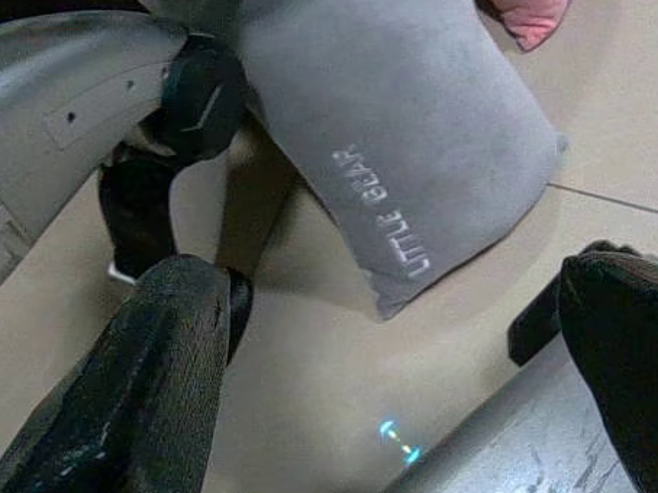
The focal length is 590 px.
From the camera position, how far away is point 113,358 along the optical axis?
6.9cm

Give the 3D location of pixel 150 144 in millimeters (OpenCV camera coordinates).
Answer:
(-124, -71, 410)

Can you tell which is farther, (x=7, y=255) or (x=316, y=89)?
(x=316, y=89)

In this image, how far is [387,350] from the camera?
1.877 ft

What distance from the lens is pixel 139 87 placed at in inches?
14.03

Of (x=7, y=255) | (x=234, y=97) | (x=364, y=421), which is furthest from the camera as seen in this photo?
(x=364, y=421)

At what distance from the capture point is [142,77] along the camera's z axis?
356mm

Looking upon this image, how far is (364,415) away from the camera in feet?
1.82

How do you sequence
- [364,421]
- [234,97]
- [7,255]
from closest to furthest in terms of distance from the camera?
1. [7,255]
2. [234,97]
3. [364,421]

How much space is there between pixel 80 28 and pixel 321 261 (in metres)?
0.35

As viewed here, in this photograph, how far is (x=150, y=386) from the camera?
0.07 meters

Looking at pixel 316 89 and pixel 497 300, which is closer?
pixel 316 89

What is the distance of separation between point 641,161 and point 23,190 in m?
0.55

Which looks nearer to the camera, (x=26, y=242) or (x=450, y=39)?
(x=26, y=242)

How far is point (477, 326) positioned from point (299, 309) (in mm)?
179

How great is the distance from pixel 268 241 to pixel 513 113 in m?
0.29

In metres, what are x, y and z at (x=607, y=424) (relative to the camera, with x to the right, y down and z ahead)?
(0.043, 0.027, 0.090)

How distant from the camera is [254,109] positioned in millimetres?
487

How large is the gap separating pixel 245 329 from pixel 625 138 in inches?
17.36

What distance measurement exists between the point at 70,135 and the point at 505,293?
1.354 ft

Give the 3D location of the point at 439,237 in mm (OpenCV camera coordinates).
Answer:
(103, -8, 540)

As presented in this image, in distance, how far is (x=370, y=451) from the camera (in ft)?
1.78

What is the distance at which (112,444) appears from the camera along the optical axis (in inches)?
2.42
